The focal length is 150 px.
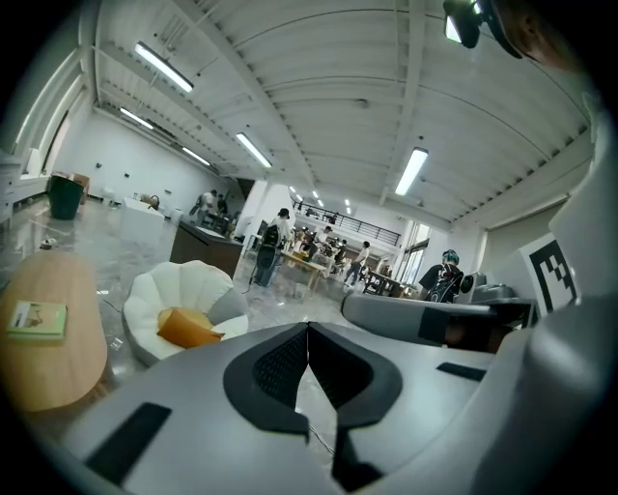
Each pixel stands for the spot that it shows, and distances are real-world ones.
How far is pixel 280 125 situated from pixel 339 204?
3.038m

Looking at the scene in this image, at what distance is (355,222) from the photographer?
4.662 metres

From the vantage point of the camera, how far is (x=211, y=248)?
1.282 metres

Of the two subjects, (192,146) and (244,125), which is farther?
(192,146)

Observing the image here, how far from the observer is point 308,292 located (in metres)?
2.811

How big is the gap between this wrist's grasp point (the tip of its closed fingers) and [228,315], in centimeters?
114.6

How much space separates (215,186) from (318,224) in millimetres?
4027

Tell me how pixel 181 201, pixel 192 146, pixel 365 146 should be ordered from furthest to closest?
pixel 181 201, pixel 192 146, pixel 365 146

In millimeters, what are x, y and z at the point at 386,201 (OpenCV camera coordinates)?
(1995, -1183, 3326)

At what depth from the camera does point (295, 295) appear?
281.5 cm

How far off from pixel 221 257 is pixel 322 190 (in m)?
3.335

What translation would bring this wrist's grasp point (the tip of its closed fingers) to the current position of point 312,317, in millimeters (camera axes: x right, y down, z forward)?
(71, 1062, 2115)

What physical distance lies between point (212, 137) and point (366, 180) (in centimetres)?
420.9

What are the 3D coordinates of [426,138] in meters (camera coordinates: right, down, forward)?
(1.540, -1.425, 1.310)

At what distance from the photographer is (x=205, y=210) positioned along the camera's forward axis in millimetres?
4203

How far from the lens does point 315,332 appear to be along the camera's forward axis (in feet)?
0.305

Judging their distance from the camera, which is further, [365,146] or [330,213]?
[330,213]

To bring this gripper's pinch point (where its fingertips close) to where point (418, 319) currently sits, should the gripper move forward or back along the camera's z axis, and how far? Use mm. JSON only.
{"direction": "back", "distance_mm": 40}

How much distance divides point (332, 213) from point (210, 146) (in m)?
4.493

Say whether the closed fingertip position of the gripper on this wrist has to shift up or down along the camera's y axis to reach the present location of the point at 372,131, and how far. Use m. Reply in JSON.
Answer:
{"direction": "up", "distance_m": 1.755}

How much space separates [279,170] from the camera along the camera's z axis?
412.6 centimetres

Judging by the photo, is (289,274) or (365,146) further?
(289,274)

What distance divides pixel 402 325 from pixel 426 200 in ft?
12.283

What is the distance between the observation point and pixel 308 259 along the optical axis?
2858 mm

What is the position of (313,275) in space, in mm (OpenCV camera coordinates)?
(108, 487, 2644)

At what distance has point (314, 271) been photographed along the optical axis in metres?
2.632

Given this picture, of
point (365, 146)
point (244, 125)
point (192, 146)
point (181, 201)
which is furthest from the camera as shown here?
point (181, 201)
